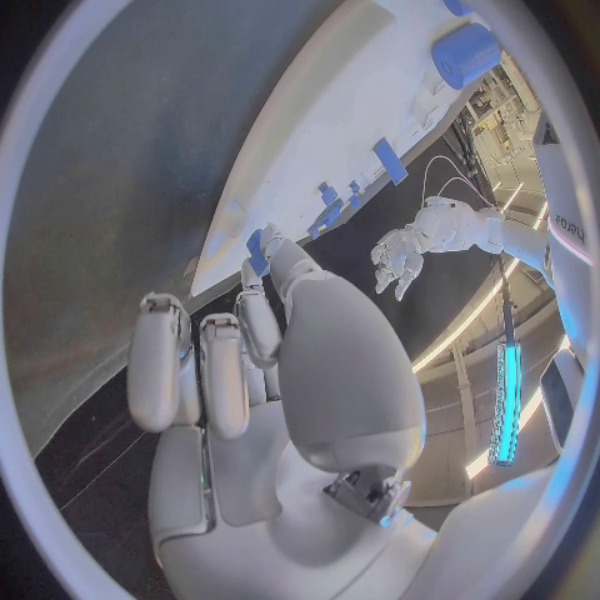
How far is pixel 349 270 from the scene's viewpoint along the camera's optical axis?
1.028 meters

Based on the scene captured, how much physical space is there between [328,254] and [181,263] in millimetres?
1005

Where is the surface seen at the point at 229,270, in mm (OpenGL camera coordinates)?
(-77, 28, -190)

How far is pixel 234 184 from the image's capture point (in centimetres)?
7.7

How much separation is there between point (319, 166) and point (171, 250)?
0.341 ft

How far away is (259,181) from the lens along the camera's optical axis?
0.240 feet

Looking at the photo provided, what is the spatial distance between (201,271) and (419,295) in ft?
4.310

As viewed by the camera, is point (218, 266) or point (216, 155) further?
point (218, 266)

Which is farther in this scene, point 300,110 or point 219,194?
point 219,194

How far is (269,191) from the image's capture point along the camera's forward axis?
3.41 inches

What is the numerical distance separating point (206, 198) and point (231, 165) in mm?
20

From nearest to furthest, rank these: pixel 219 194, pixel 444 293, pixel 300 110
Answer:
pixel 300 110 < pixel 219 194 < pixel 444 293

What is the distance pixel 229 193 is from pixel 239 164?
15 millimetres

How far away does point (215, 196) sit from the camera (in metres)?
0.083

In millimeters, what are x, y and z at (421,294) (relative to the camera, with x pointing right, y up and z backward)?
(912, 31, -1009)

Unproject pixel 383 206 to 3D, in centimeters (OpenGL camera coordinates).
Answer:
(41.3, 34.8, -68.0)

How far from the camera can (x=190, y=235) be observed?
9.2 cm

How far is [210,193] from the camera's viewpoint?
78 millimetres

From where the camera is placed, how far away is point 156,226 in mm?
64

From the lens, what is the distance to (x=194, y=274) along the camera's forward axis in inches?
5.35

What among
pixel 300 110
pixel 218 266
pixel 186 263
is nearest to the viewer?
pixel 300 110

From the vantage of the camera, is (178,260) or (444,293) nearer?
(178,260)

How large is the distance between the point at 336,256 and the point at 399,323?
0.614 meters
